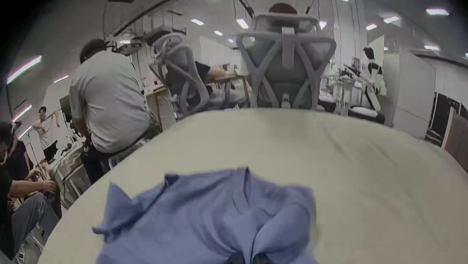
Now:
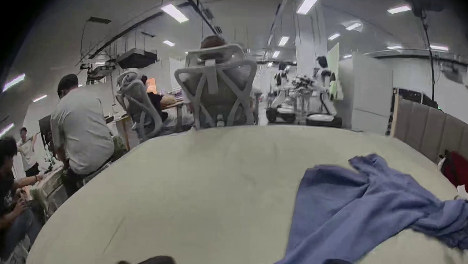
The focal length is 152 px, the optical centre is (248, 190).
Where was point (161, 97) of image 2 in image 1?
[208, 68]
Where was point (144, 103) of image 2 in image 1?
[190, 71]
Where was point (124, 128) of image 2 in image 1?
[156, 103]
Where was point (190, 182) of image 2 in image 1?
[334, 187]
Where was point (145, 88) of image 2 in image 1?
[191, 55]
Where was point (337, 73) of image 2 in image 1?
[382, 66]
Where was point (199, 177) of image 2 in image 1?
[342, 181]
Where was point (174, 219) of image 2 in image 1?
[364, 262]
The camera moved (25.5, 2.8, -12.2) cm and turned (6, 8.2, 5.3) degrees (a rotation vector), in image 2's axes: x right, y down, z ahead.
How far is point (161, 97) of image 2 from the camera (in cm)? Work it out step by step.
Same point in image 1: (208, 68)
Lens distortion: too large to triangulate
Estimated depth ≈ 107.2 cm
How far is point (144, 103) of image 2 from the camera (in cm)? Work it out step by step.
Same point in image 1: (190, 71)
Lens distortion: too large to triangulate
Estimated depth ≈ 97.7 cm
